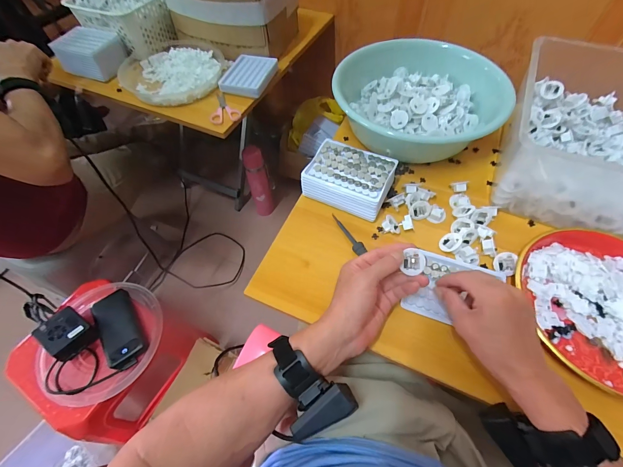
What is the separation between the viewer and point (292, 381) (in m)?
0.298

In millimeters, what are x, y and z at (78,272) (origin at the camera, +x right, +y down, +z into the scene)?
(-540, 91, 673)

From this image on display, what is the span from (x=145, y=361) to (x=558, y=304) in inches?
26.72

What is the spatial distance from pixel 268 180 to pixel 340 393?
2.363ft

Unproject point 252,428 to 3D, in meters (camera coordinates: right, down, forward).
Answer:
(-0.059, 0.194, 0.290)

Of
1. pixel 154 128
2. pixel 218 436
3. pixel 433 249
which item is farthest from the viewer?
pixel 154 128

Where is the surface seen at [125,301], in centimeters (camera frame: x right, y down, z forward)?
(-37.4, 13.7, 58.5)

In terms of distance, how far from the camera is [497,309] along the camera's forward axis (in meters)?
0.297

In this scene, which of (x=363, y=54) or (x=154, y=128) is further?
(x=154, y=128)

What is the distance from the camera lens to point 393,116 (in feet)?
1.734

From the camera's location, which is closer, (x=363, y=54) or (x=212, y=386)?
(x=212, y=386)

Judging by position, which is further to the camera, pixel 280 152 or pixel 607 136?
pixel 280 152

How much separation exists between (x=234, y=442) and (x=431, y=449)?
0.213m

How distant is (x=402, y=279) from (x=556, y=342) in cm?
20.4

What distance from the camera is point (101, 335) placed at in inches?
21.77

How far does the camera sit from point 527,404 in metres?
0.278

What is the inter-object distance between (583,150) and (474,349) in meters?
0.402

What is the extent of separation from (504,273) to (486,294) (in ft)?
0.412

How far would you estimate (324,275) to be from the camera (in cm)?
42.5

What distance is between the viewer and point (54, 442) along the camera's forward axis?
64.7 cm

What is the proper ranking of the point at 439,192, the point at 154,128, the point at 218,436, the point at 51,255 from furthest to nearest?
the point at 154,128
the point at 51,255
the point at 439,192
the point at 218,436

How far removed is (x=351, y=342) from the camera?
316 mm

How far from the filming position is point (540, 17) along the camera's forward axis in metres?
0.625
